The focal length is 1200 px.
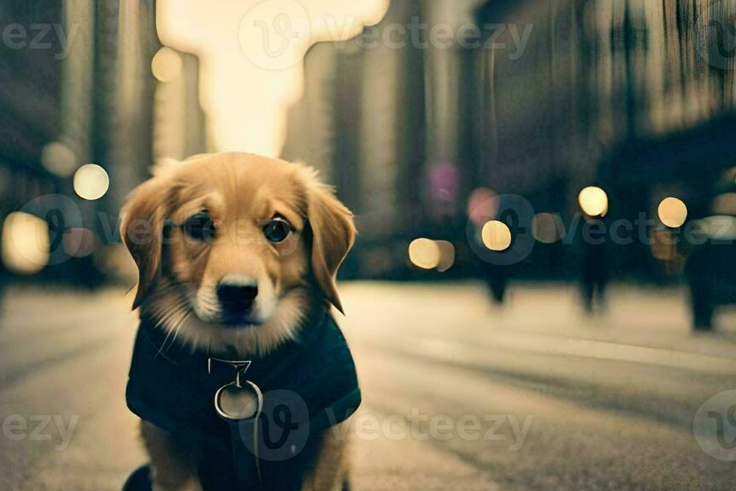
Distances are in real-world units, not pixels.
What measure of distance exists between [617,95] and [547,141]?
12926mm

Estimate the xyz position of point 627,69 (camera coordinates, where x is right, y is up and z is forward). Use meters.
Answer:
(10.14, 6.86, 47.38)

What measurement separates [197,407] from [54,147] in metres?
70.2

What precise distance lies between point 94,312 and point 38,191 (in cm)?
4429

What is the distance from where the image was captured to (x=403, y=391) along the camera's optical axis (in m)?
9.31

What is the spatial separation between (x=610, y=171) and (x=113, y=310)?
24800 mm

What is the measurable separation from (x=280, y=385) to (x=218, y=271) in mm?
394

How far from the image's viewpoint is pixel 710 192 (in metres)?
16.1

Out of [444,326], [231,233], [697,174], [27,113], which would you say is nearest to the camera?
[231,233]

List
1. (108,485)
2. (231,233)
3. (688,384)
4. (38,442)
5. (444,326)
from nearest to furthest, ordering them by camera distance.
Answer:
(231,233), (108,485), (38,442), (688,384), (444,326)

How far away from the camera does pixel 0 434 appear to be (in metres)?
6.63

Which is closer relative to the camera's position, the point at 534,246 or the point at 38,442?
the point at 38,442

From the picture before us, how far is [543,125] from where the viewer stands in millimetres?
61435

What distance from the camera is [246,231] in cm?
325

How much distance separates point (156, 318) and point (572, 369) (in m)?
7.92

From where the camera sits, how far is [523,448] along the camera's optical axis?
6118mm

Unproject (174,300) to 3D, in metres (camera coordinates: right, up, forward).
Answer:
(-0.54, -0.15, 3.35)

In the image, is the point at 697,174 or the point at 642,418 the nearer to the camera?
the point at 642,418

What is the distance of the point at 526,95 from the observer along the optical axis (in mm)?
65856

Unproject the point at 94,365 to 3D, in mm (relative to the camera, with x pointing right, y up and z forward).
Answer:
(-2644, -1161, 11543)

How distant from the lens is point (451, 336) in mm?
16498

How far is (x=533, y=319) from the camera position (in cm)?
2081

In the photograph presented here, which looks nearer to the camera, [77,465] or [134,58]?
[77,465]
